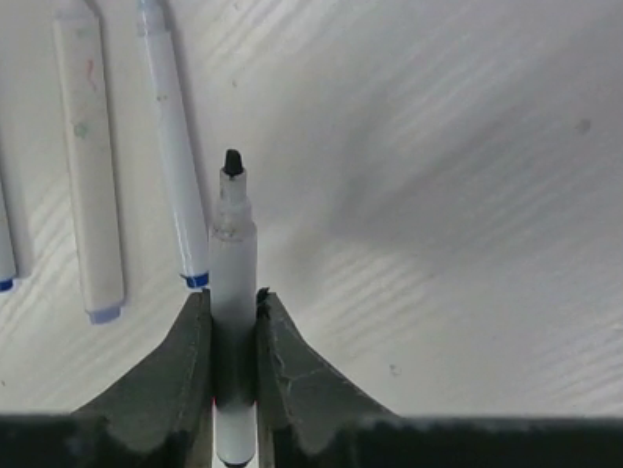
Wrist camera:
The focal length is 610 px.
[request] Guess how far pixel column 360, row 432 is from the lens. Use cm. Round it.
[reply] 4 cm.
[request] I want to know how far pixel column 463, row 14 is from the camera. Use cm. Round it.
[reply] 14 cm.
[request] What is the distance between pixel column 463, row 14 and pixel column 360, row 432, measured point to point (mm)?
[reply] 116 mm.
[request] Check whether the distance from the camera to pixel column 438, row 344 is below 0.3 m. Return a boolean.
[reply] True
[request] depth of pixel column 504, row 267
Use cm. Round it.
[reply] 16 cm.
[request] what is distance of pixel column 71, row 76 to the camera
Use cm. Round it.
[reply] 16 cm.
